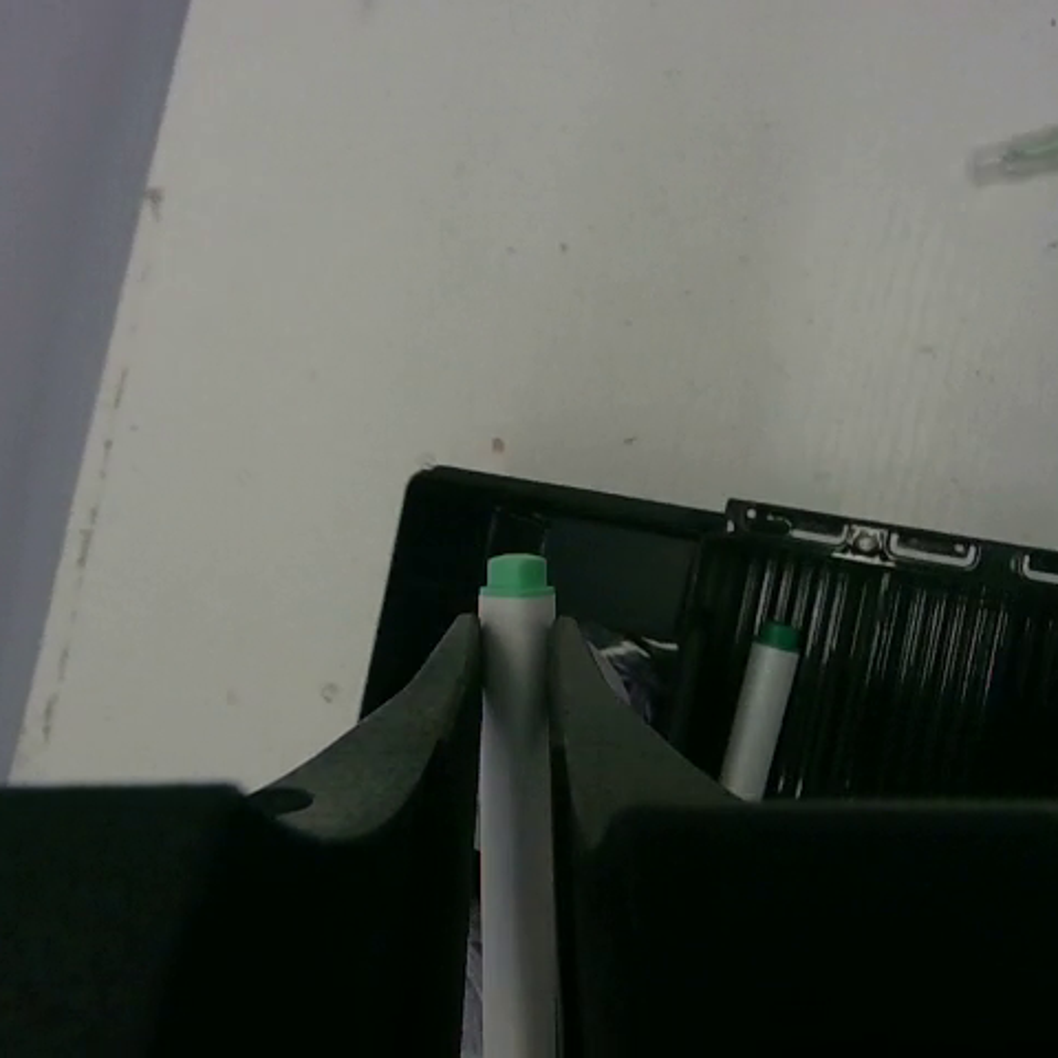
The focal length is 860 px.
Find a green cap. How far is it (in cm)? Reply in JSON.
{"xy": [512, 574], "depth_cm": 15.0}
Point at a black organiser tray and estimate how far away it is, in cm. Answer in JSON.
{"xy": [973, 666], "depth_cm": 21.7}
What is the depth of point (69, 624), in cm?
36.7
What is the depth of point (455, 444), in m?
0.299
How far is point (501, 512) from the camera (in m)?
0.257
